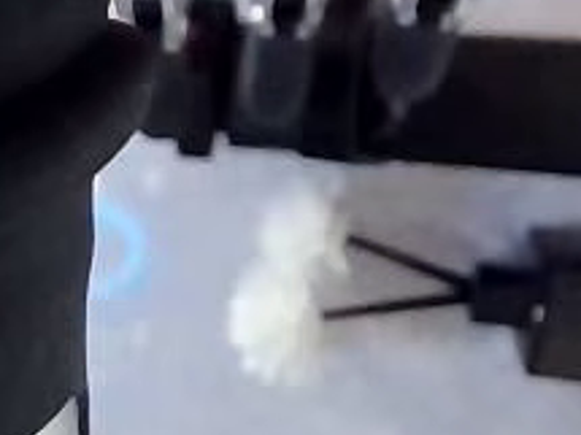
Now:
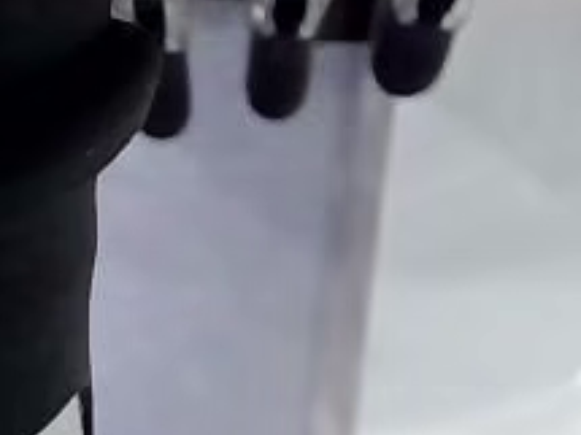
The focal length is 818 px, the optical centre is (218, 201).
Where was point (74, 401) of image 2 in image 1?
on the gripper
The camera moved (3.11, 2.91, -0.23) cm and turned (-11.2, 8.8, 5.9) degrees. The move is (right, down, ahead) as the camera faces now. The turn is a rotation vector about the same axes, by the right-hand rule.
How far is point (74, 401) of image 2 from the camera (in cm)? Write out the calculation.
Match in image 1: it moves with the camera, so can't triangulate
Depth ≈ 6.8 cm
